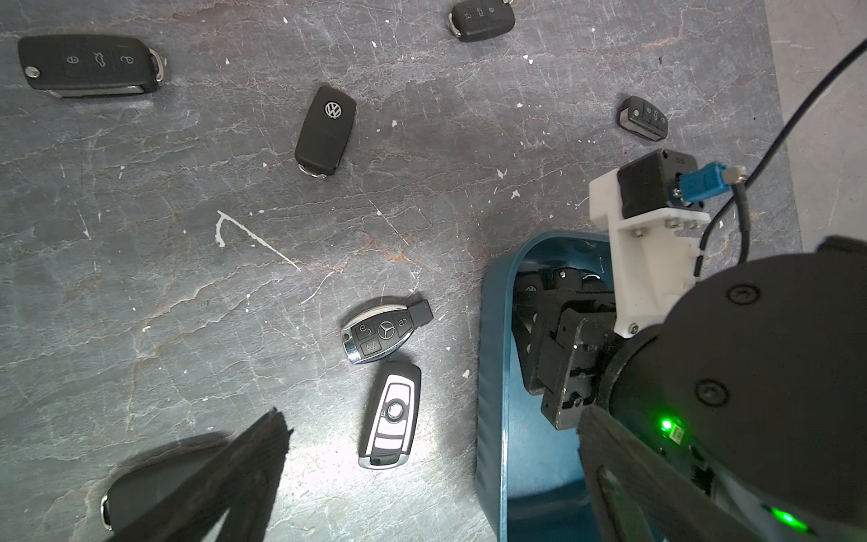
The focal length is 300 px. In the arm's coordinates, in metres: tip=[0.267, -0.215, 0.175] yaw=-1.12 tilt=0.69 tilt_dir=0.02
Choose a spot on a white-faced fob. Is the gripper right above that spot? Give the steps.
White-faced fob: at (392, 414)
Going straight down, the gripper lands at: (370, 358)
Gap right in the image ≈ 0.017 m
Gap up in the image ≈ -0.039 m
Image right, in the arm's axes = (cos(yaw), sin(yaw)) = (cos(-1.12), sin(-1.12)) = (0.436, -0.900)
Image up, in the arm's axes = (-sin(yaw), cos(yaw)) = (0.900, 0.436)
Move = gap right * image right + gap up * image up = 0.017 * (0.436, -0.900) + (-0.039) * (0.900, 0.436) = (-0.028, -0.032) m
New position = tip + move = (0.267, -0.215) + (-0.028, -0.032) = (0.239, -0.247) m
Length of the move = sqrt((-0.028)^2 + (-0.032)^2) = 0.043 m
Lined up (within 0.02 m)? 0.043 >= 0.02, so no
